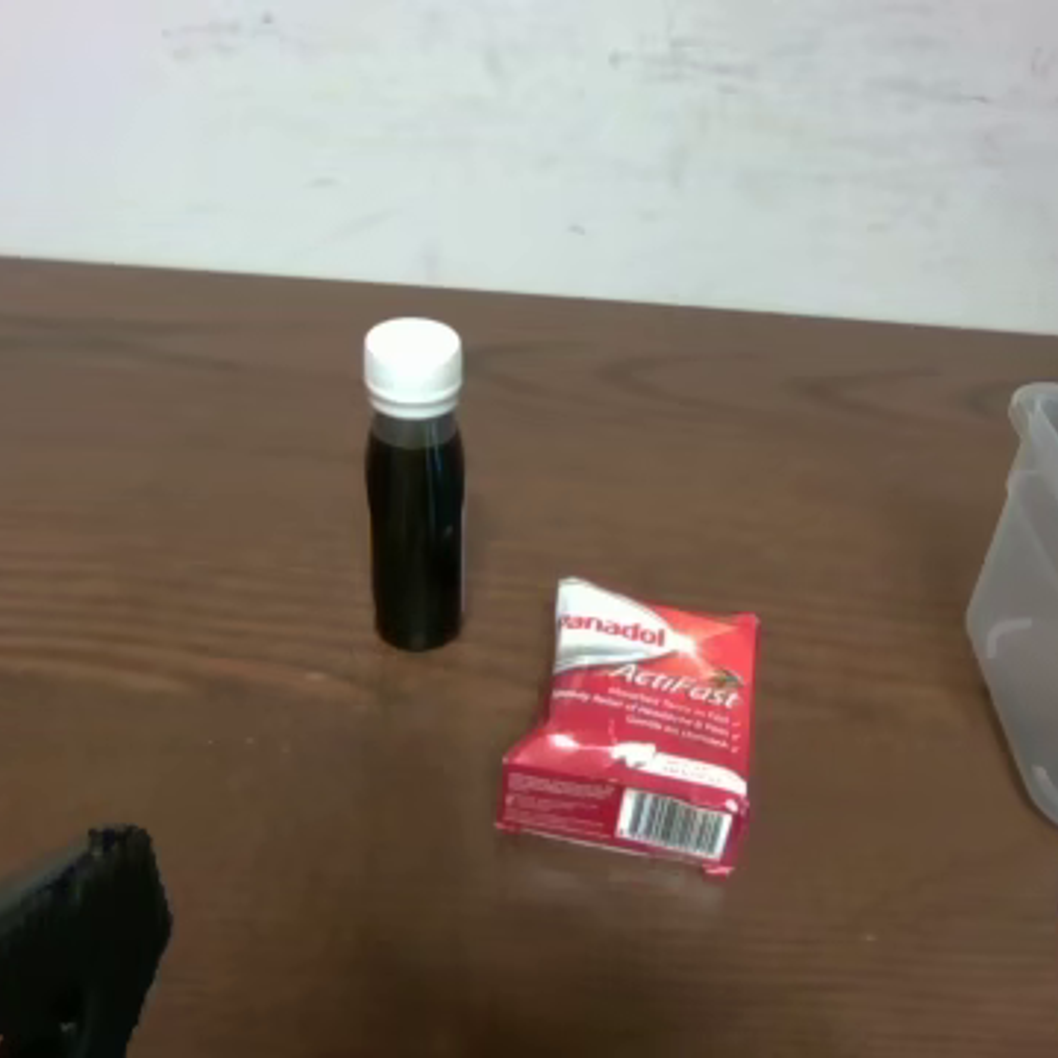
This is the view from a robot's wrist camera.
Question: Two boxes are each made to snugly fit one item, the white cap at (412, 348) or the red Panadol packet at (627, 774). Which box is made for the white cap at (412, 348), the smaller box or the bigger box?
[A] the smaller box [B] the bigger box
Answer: A

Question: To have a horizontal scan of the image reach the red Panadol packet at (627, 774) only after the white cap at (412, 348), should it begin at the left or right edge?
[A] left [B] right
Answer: A

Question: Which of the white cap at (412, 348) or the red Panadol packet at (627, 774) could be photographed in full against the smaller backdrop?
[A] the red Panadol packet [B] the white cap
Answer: B

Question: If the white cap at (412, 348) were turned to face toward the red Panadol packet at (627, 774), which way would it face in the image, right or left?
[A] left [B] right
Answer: B

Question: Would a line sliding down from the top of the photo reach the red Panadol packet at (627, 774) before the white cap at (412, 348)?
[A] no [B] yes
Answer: A

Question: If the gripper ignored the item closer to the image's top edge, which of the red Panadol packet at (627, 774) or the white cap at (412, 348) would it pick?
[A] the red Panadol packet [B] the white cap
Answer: A

